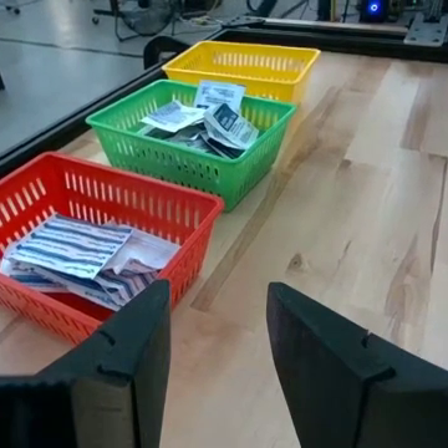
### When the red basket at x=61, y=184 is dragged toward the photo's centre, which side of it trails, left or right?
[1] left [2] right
1

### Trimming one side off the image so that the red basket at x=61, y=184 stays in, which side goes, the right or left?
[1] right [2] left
1

